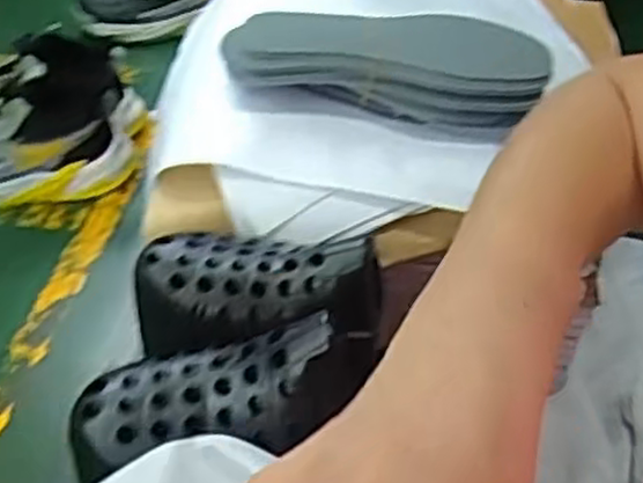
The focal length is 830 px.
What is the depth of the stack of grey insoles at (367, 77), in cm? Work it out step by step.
Opposite edges: (221, 39), (548, 85)
Actual size ≈ 26.8 cm
Size in the image = √((548 - 221)² + (85 - 39)²) = 330 px
Depth = focal length × actual size / size in the image = 830 × 26.8 / 330 = 67.4 cm
